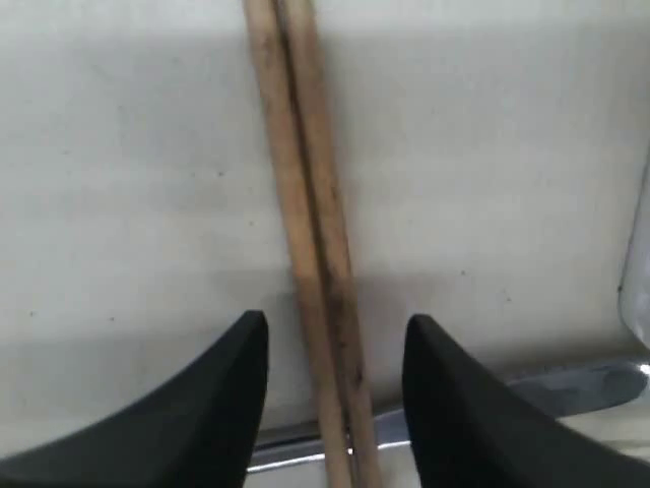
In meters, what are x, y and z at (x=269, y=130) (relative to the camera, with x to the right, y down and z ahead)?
(-0.013, -0.021, 0.115)

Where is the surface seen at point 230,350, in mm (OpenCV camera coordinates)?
(-18, 24, 94)

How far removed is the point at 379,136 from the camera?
0.389 feet

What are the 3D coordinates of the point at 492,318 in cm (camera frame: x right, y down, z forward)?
(4.6, 2.6, 13.7)

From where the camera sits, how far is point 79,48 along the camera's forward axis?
10.7cm

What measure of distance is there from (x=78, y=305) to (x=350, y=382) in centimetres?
7.3

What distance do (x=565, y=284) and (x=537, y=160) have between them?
0.119ft

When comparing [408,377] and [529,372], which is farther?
[529,372]

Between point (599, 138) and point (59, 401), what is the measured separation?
154 millimetres

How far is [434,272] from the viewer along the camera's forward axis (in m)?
0.13

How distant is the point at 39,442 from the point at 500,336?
0.427ft

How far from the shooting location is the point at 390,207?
12.5cm

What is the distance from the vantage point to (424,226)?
0.13 m

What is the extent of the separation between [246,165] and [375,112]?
33 millimetres

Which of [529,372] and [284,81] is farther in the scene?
[529,372]

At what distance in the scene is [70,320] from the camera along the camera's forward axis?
0.13 metres

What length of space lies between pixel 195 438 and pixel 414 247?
7.9 cm

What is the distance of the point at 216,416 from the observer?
7.3 cm

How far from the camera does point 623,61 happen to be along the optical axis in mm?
117

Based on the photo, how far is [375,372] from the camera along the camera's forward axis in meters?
0.14
